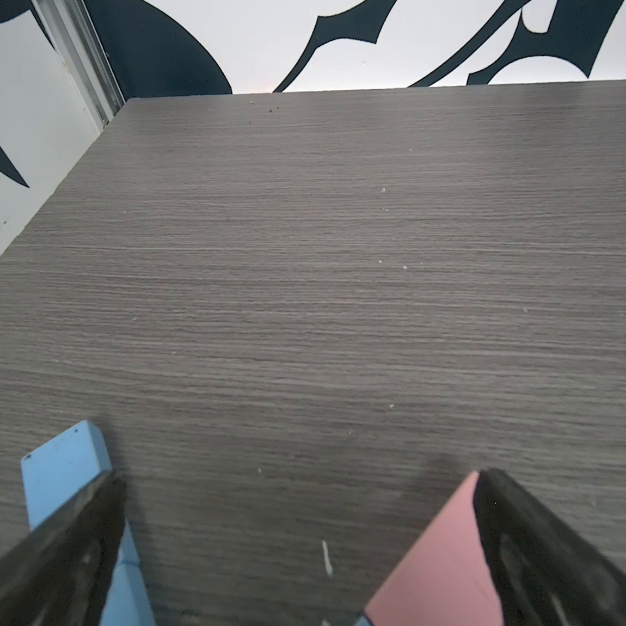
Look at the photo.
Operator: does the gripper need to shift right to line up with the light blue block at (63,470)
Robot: No
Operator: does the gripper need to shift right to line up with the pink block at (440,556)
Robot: Yes
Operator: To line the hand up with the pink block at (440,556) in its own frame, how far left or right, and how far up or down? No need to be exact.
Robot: 0.05 m right; 0.05 m down
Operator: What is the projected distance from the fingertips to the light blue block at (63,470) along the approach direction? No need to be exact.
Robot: 0.04 m
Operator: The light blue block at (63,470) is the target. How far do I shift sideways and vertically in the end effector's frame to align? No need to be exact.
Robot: 0.09 m left; 0.04 m down
